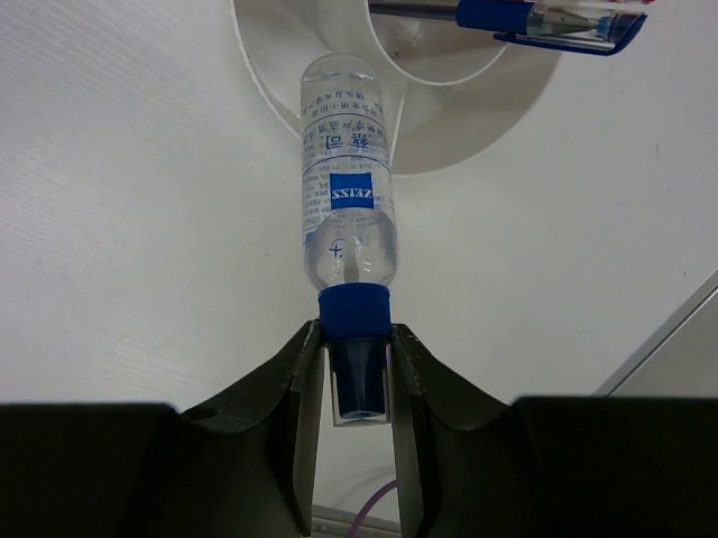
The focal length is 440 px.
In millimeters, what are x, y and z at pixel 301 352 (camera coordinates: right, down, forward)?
(-13, 21, 109)

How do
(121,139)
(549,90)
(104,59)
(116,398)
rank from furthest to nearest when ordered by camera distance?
(116,398) → (549,90) → (121,139) → (104,59)

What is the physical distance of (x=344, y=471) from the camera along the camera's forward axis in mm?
446

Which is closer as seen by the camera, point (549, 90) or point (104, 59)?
point (104, 59)

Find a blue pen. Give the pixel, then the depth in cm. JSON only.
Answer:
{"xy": [527, 17], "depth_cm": 14.7}

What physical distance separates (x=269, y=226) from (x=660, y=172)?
0.33 meters

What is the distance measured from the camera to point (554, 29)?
0.461ft

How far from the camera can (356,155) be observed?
5.48 inches

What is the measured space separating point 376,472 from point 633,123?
39.8 cm

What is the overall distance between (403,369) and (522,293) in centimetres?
32.5

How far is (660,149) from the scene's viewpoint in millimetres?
359

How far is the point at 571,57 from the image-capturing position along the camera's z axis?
0.988 feet

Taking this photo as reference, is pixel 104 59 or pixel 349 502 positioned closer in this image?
pixel 104 59

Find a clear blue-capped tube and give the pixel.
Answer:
(346, 202)

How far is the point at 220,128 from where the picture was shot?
0.865 ft

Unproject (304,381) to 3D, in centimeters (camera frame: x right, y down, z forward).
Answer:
(-1.1, 2.5, 9.5)

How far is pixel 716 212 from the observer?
412 mm

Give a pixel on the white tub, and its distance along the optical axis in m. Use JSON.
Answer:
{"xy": [270, 91], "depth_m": 0.260}

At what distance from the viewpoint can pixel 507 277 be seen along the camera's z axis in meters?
0.38

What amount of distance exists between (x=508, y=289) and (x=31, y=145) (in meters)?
0.36
